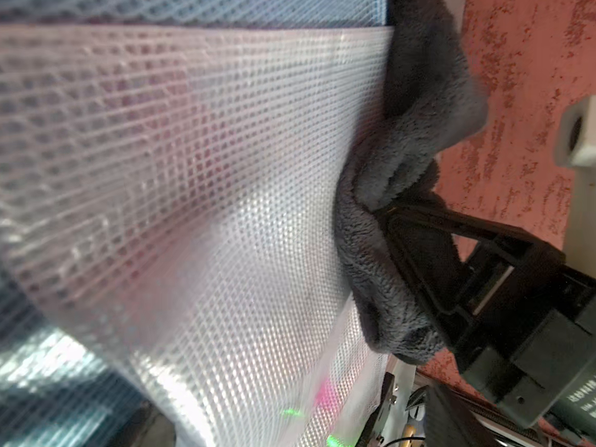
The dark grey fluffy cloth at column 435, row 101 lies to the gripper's right.
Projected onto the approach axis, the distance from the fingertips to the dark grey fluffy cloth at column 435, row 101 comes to ten centimetres.
